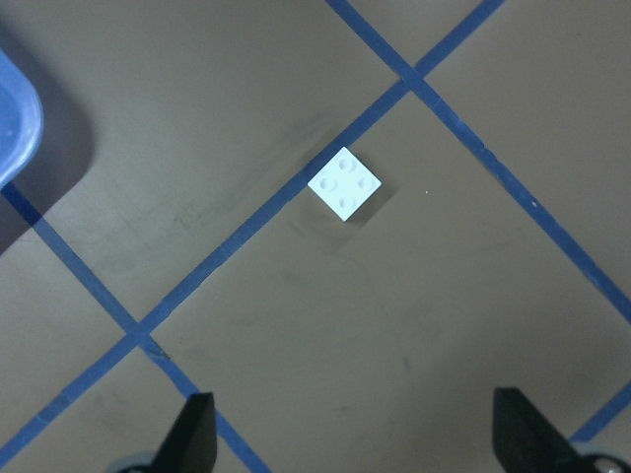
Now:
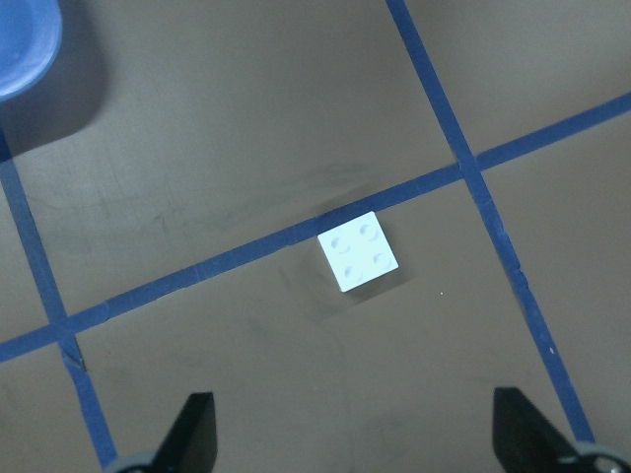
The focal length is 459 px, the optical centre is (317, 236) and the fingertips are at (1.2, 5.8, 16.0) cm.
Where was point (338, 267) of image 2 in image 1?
[333, 202]
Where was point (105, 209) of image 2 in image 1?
[132, 228]
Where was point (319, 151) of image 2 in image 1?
[284, 114]
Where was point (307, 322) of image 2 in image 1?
[326, 257]
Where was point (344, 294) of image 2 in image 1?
[347, 222]
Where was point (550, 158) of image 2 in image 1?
[477, 43]
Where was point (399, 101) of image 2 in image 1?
[334, 46]
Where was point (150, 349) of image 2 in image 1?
[212, 323]
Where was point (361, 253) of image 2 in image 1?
[347, 184]
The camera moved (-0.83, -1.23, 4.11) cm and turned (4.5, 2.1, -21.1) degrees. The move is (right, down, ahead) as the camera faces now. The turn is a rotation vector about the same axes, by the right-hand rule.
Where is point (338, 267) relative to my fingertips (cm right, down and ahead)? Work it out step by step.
Same point in image 1: (333, 202)
Lens distortion: small
Without the rotation = (333, 202) rotated by (-4.5, -2.1, 21.1) degrees = (321, 242)
Disparity in y = 242 - 267 = -25 px
Pixels from centre = 242 - 236 = 6 px
Depth = (focal length × move down - pixels from centre × move ahead) / disparity = (459 × (-1.23) - 6 × 4.11) / (-25) = (-564.57 - 24.66) / (-25) = -589.23 / (-25) = 23.6 cm
Right of the camera = (x - centre x) × depth / focal length = (338 - 317) × 23.6 / 459 = 1.1 cm
Down from the camera = (y - centre y) × depth / focal length = (267 - 236) × 23.6 / 459 = 1.6 cm
From the fingertips = (right, down, depth) - fingertips = (1.1, 1.6, 23.6) - (1.2, 5.8, 16.0) = (-0.1, -4.2, 7.6) cm
Would closing now pinch that exact spot? no
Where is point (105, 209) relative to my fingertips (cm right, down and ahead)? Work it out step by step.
Same point in image 1: (132, 228)
Lens distortion: small
Without the rotation = (132, 228) rotated by (-4.5, -2.1, 21.1) degrees = (122, 193)
Disparity in x = 122 - 105 = 17 px
Pixels from centre = 122 - 317 = -195 px
Depth = (focal length × move right - pixels from centre × move ahead) / disparity = (459 × (-0.83) - (-195) × 4.11) / 17 = (-380.97 - (-801.45)) / 17 = 420.48 / 17 = 24.7 cm
Right of the camera = (x - centre x) × depth / focal length = (105 - 317) × 24.7 / 459 = -11.4 cm
Down from the camera = (y - centre y) × depth / focal length = (209 - 236) × 24.7 / 459 = -1.5 cm
From the fingertips = (right, down, depth) - fingertips = (-11.4, -1.5, 24.7) - (1.2, 5.8, 16.0) = (-12.6, -7.3, 8.7) cm
Would closing now pinch that exact spot? no
